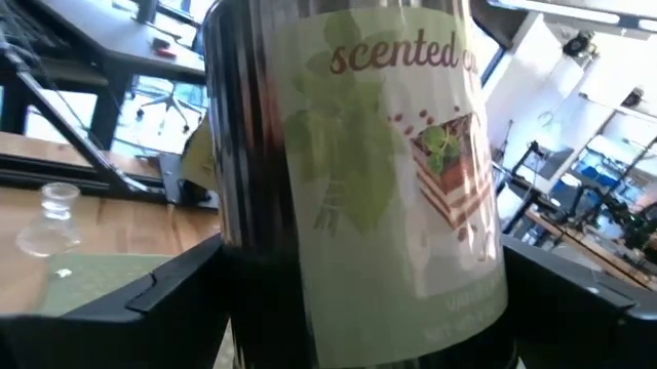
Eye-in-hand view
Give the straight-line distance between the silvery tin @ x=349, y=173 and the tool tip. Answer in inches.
Approx. 1.9 inches.
